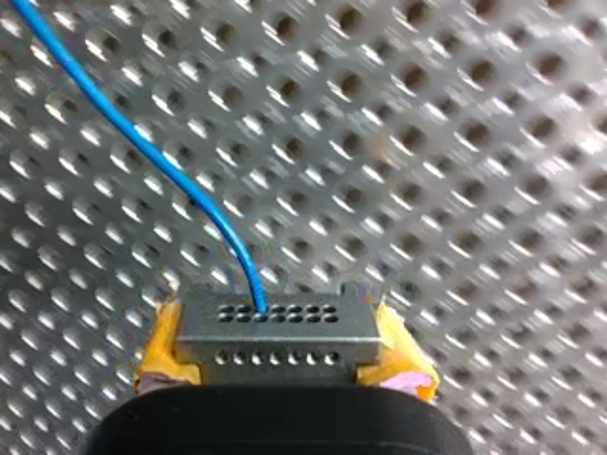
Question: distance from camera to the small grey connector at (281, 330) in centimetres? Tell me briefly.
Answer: Roughly 12 cm.

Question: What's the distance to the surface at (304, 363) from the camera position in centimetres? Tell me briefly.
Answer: 12 cm or so.

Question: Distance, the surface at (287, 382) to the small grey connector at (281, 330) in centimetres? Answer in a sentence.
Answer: They're about 1 cm apart.

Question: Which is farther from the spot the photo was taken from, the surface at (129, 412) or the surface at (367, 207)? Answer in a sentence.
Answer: The surface at (367, 207) lies farther out.

